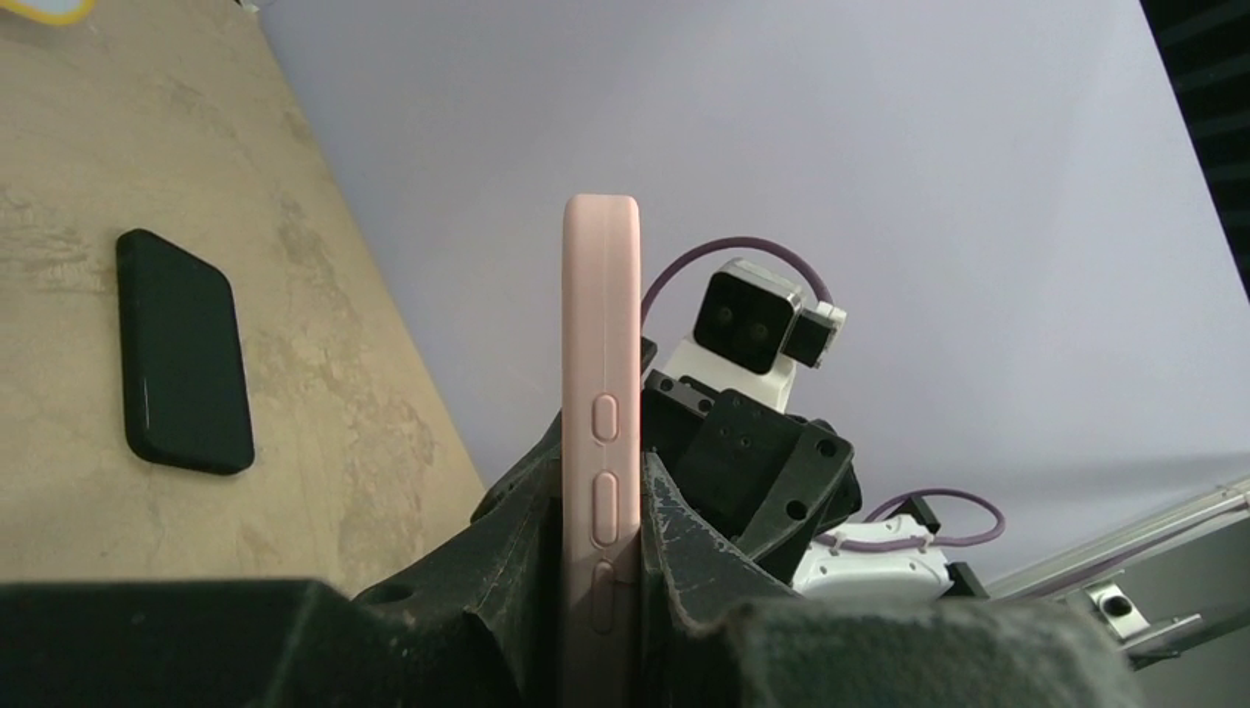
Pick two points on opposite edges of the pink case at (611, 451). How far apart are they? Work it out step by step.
True size ≈ 1.1 cm
Endpoints: (563, 451), (639, 451)
Size in the image = 639 - 563 = 76 px
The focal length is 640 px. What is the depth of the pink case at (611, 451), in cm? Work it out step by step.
Distance = focal length * true size / size in the image = 640 * 1.1 / 76 = 9.3 cm
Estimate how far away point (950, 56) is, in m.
0.722
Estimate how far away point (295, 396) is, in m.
0.474
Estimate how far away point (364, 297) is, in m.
0.667
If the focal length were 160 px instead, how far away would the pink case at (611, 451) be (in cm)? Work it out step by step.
Distance = focal length * true size / size in the image = 160 * 1.1 / 76 = 2.3 cm
